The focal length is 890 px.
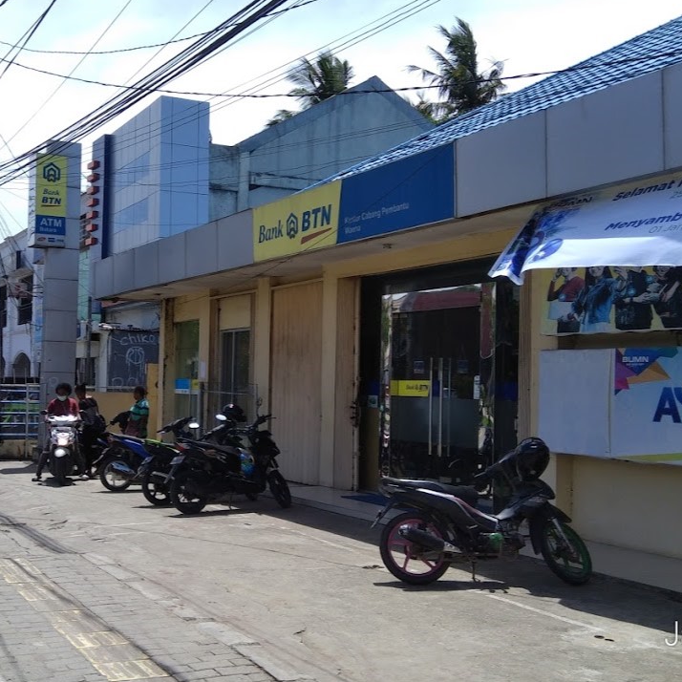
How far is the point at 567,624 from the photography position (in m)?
6.56

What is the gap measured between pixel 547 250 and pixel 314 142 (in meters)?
23.8

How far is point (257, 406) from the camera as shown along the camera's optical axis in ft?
53.6

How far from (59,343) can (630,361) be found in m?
13.7

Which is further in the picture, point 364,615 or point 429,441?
point 429,441

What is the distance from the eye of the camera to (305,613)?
6.68 meters

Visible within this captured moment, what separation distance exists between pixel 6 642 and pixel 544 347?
21.5ft

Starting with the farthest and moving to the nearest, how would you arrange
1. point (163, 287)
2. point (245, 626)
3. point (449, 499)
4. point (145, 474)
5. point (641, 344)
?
point (163, 287) → point (145, 474) → point (641, 344) → point (449, 499) → point (245, 626)

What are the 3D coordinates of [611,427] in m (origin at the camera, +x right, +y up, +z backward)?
(2.77, -0.88, -9.13)

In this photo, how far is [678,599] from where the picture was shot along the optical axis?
291 inches

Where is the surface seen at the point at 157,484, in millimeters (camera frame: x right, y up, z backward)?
(-2566, -2006, -12419)

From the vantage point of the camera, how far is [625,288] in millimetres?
9006

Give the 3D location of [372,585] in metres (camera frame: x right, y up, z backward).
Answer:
(0.28, -2.12, -7.74)

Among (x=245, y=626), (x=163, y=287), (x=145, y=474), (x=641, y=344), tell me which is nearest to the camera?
(x=245, y=626)

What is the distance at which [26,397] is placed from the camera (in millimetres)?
19249

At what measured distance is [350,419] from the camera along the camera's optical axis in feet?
46.4

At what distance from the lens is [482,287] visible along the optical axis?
11571 mm

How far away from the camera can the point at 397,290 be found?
13.4m

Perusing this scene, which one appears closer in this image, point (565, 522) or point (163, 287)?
point (565, 522)

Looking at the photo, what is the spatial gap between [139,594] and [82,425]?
8.61 meters

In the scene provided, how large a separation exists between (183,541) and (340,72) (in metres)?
29.5

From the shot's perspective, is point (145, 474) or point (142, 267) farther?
point (142, 267)

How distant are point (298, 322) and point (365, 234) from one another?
14.0ft
